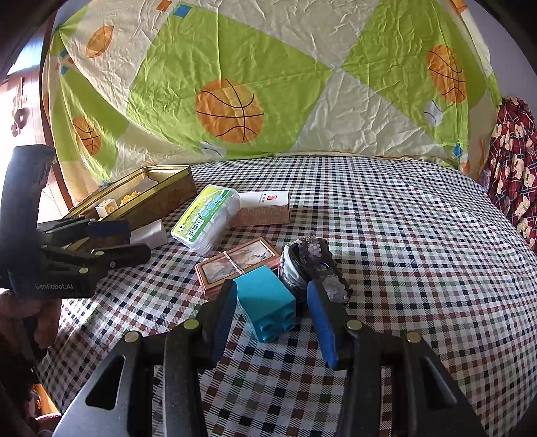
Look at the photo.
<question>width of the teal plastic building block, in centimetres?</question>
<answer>~3.3 centimetres.</answer>
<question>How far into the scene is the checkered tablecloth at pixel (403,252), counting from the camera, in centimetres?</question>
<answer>~18.1 centimetres.</answer>
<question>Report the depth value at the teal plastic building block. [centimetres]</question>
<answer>~12.2 centimetres.</answer>
